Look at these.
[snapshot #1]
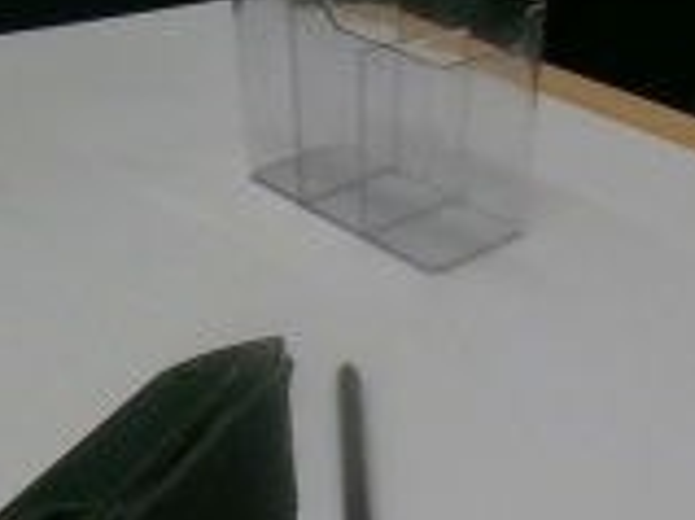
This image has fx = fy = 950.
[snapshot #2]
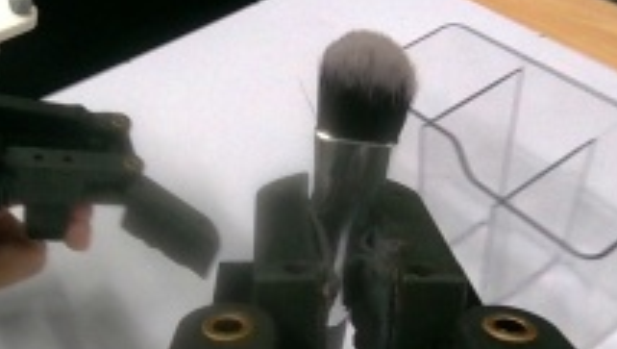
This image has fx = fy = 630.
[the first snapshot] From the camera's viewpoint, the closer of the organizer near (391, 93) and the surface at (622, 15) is the organizer near (391, 93).
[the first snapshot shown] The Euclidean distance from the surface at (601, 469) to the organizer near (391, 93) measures 0.166m.
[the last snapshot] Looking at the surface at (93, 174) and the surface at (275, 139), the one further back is the surface at (275, 139).
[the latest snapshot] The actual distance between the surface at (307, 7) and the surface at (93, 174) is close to 0.348m.
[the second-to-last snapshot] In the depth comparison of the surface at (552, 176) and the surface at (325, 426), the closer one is the surface at (325, 426).
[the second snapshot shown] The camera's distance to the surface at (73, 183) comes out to 0.220m.
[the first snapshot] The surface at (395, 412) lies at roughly 0.310m from the camera.
